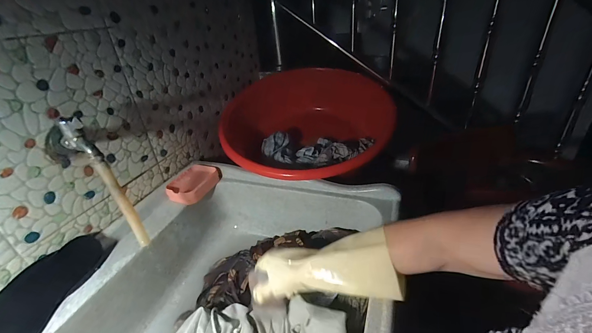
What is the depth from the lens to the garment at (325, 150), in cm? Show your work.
Edge pixels: (262, 140), (369, 148)
Real span across the line of sight ≈ 33.3 cm
Span in pixels = √((369 − 262)² + (148 − 140)²) = 107 px
Focal length ≈ 280 px
Depth = focal length × real span / span in pixels = 280 × 33.3 / 107 = 87.1 cm
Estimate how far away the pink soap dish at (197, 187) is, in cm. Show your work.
Edge pixels: (173, 201), (216, 166)
Real span across the line of sight ≈ 14.4 cm
Span in pixels = √((216 − 173)² + (201 − 166)²) = 55 px
Depth = focal length × real span / span in pixels = 280 × 14.4 / 55 = 73.3 cm
